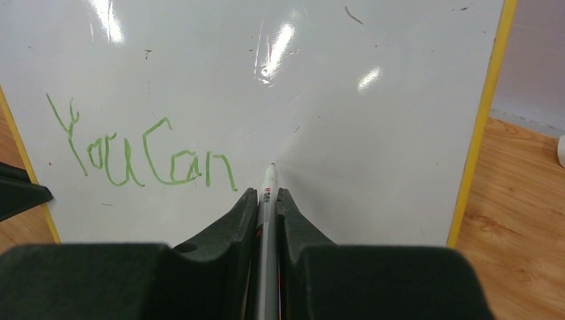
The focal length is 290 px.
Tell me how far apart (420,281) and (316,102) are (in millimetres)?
160

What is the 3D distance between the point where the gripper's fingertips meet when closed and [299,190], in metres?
0.06

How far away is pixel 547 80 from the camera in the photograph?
0.33 m

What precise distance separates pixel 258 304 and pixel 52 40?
8.94 inches

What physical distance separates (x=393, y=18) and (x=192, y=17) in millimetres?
120

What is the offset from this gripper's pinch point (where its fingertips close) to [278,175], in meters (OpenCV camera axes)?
(0.005, -0.007, 0.054)

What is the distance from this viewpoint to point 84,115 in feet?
0.71

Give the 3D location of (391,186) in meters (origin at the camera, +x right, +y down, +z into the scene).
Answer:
(0.074, 0.018, 0.189)

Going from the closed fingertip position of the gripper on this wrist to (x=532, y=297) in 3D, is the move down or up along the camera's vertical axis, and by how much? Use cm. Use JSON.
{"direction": "down", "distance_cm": 10.9}

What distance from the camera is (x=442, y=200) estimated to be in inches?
7.35

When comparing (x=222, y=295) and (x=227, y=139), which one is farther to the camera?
(x=227, y=139)

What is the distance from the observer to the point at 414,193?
0.614 ft

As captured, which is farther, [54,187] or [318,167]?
[54,187]

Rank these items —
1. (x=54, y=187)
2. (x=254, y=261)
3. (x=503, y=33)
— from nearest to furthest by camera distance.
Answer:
1. (x=254, y=261)
2. (x=503, y=33)
3. (x=54, y=187)

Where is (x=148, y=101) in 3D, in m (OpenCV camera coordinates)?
(-0.094, -0.041, 0.204)

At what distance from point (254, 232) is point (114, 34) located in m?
0.17

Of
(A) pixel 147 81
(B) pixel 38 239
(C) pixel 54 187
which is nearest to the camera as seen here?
(A) pixel 147 81

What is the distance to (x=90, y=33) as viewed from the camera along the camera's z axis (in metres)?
0.19

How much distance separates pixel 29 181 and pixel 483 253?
437mm

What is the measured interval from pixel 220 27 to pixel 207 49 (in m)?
0.02

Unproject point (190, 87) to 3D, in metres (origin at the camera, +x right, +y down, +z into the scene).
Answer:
(-0.061, -0.048, 0.196)

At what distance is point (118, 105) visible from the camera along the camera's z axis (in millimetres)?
208

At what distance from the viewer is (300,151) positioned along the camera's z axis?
195 mm

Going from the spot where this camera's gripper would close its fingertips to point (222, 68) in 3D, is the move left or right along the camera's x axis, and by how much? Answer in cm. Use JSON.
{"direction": "left", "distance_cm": 3.1}

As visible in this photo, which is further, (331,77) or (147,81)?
(147,81)

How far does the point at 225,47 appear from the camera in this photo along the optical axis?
0.18 m

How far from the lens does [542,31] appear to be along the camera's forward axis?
0.29 m
